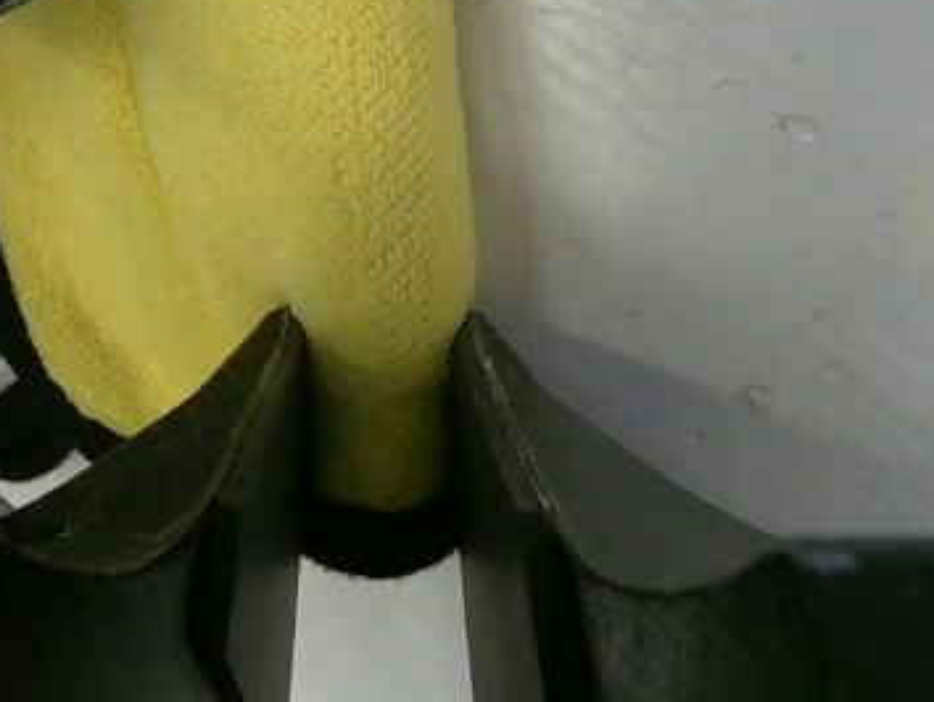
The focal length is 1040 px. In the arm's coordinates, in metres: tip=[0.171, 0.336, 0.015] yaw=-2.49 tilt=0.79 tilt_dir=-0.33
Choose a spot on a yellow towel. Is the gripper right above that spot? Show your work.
Yellow towel: pixel (215, 127)
Where the gripper would land: (380, 336)
Gap right in the picture ~ -0.016 m
Gap up in the picture ~ 0.031 m
Picture right, in the arm's axes = (cos(yaw), sin(yaw)) = (cos(-2.49), sin(-2.49)) = (-0.795, -0.606)
Picture up, in the arm's axes = (-sin(yaw), cos(yaw)) = (0.606, -0.795)
Move = gap right * picture right + gap up * picture up = -0.016 * (-0.795, -0.606) + 0.031 * (0.606, -0.795) = (0.032, -0.015) m
Goal = tip + move = (0.171, 0.336) + (0.032, -0.015) = (0.203, 0.321) m
Length of the move = sqrt(0.032**2 + (-0.015)**2) = 0.035 m
Lined up (within 0.02 m)? 0.035 >= 0.02, so no
